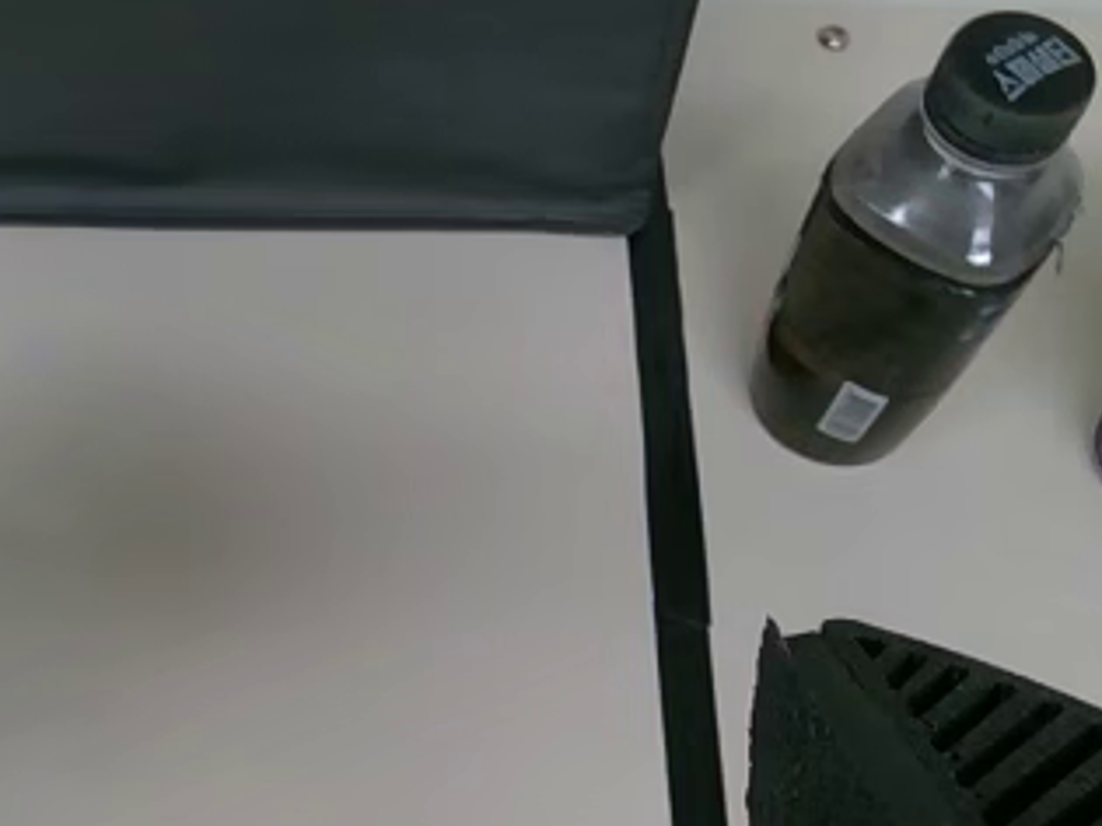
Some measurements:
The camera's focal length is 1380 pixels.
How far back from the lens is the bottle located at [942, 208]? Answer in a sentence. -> Relative to the camera, the bottle located at [942, 208] sits at a depth of 385 mm.
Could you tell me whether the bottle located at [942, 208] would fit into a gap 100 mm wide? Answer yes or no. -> Yes.
